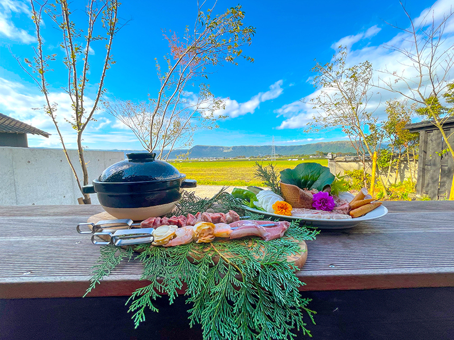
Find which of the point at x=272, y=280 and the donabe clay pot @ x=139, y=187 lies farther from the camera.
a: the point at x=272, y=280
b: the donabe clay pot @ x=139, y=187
b
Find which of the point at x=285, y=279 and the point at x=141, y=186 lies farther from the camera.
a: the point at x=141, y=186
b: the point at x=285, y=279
a
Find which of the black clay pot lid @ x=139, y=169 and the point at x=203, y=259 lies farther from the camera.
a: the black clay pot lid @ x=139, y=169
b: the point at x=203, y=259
a
